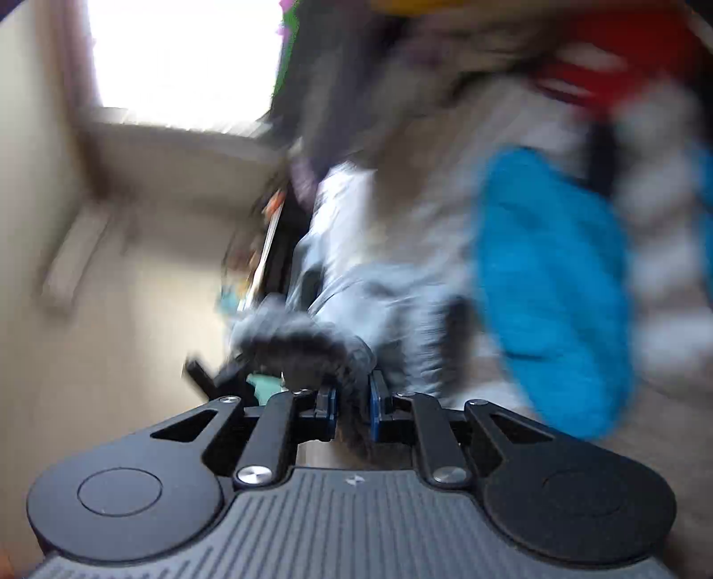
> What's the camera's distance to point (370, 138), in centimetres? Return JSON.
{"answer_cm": 36.7}
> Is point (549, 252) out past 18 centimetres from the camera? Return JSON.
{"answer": false}
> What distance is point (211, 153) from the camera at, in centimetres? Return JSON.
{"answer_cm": 182.9}
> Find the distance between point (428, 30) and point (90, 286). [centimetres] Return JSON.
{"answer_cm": 261.5}
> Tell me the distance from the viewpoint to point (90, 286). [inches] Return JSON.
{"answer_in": 74.2}
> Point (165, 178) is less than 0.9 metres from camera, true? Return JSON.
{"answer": false}
